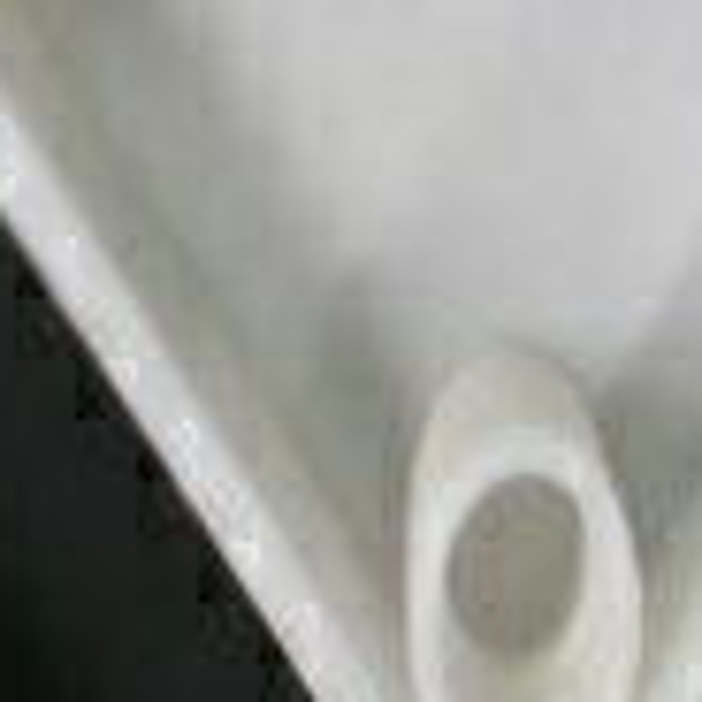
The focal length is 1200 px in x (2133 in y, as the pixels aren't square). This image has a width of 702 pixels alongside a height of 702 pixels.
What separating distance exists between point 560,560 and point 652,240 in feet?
0.106

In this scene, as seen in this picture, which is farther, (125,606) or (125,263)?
(125,606)

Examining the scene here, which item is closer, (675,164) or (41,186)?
(41,186)

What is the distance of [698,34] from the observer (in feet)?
0.595

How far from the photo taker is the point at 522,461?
16.5 centimetres

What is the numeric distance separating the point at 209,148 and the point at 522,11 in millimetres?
48

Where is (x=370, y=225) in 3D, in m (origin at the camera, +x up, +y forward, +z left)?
(0.011, 0.187, -0.003)

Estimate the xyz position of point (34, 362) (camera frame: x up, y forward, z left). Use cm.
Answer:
(-0.1, 19.2, 4.7)

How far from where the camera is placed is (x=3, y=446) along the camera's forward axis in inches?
7.63

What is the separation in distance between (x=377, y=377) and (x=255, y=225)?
2.3 centimetres

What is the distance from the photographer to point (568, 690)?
0.178 meters

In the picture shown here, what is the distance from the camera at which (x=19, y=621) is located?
0.649 ft

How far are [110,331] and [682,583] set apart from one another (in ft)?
0.281

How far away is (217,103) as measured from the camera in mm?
185

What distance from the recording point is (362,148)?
18.6 cm

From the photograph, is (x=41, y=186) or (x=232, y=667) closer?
(x=41, y=186)

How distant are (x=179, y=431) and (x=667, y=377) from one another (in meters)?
0.077

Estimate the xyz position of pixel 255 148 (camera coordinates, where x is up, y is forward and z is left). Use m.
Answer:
(0.017, 0.186, 0.014)

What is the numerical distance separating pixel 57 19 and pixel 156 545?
4.7 cm

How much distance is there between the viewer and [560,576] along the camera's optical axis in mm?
192

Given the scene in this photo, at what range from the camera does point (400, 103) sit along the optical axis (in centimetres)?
18.4
